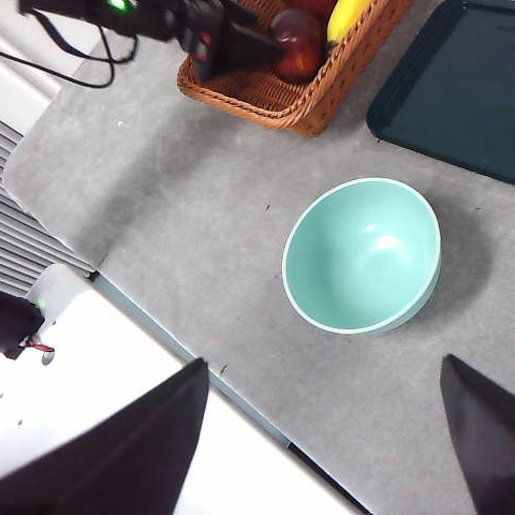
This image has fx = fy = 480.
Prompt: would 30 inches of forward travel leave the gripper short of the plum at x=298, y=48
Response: nope

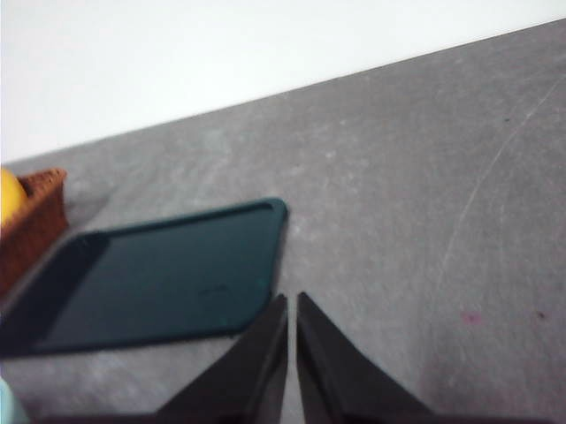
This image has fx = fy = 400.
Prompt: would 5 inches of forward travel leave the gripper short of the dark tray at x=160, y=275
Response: yep

